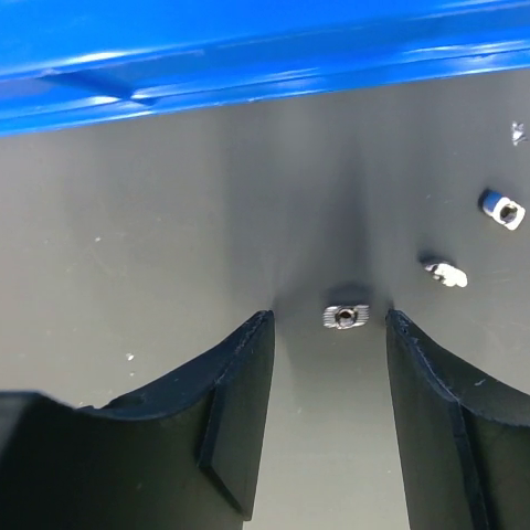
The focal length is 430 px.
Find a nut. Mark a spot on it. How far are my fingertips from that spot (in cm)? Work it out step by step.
Where the fingertips would meet: pixel (328, 321), depth ≈ 14.9 cm
Nut: pixel (505, 210), depth ≈ 13.9 cm
Ahead = object depth - fingertip depth = 13.9 - 14.9 = -1.0 cm
Right of the fingertips ≈ 5.7 cm
Down from the fingertips ≈ -3.7 cm
Total distance = √(ahead² + right² + down²) = √((-1.0)² + 5.7² + (-3.7)²) = 6.9 cm
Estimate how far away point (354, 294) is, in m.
0.151
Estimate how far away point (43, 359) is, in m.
0.164
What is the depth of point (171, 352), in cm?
16.0
